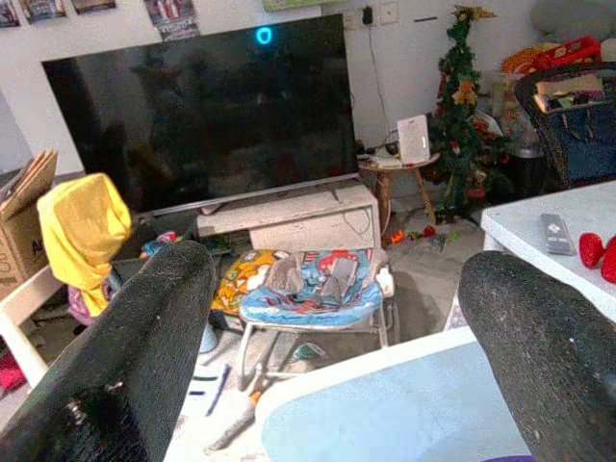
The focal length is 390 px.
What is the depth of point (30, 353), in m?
1.123
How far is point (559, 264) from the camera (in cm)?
72.5
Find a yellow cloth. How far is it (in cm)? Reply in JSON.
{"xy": [84, 214], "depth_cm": 120.0}
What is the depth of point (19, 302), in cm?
111.3
